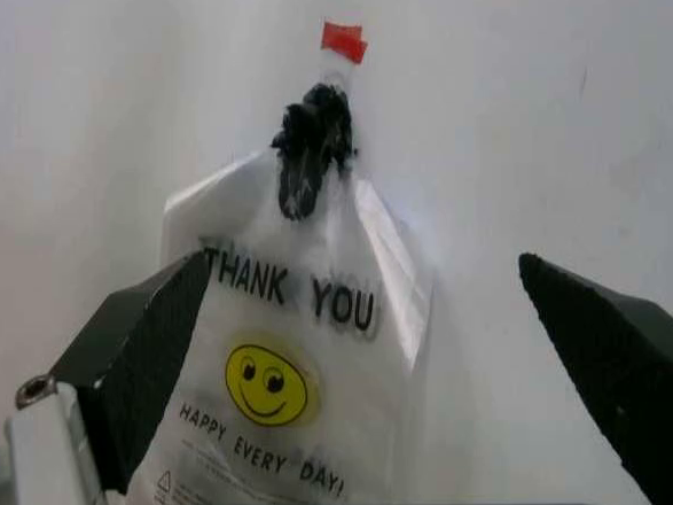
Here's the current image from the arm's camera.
Query: Order the wall at (98, 117) and the black knot at (310, 147) by distance to the camera: which is closest?
Result: the black knot
Query: Of the two, the spot at pixel (184, 179) and the spot at pixel (165, 504), which is closest to the camera?
Result: the spot at pixel (165, 504)
Query: How far off is the spot at pixel (347, 381) from whoever took this picture?
Result: 36.3 cm
